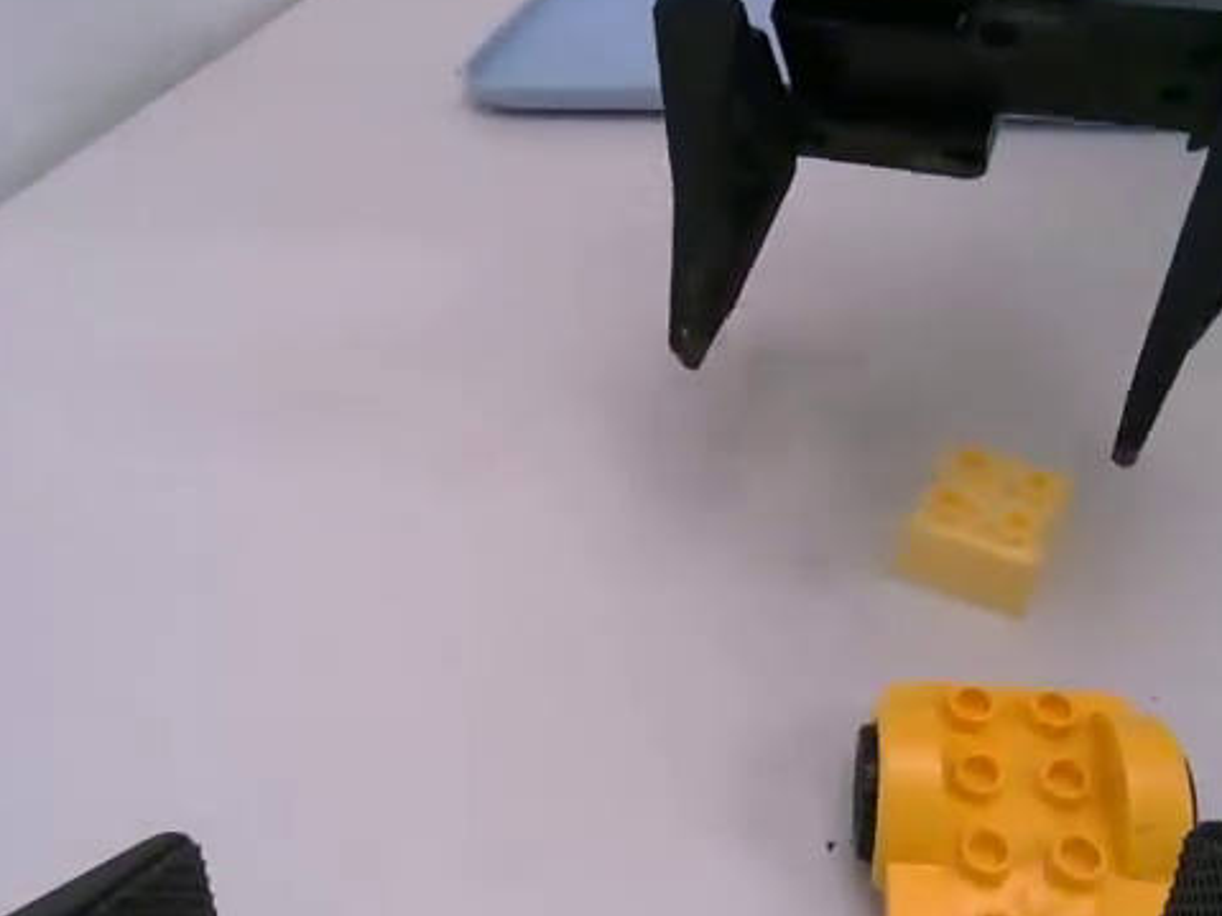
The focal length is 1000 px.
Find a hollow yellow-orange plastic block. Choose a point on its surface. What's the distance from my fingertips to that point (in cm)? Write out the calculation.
Where the fingertips would meet: at (692, 884), depth ≈ 9.5 cm
Hollow yellow-orange plastic block: at (975, 539), depth ≈ 24.0 cm
Ahead = object depth − fingertip depth = 24.0 − 9.5 = 14.5 cm
Right of the fingertips ≈ 6.9 cm
Down from the fingertips ≈ -3.0 cm
Total distance = √(ahead² + right² + down²) = √(14.5² + 6.9² + (-3.0)²) = 16.3 cm
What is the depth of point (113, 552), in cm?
28.0
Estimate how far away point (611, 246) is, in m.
0.394
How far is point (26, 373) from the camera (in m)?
0.351
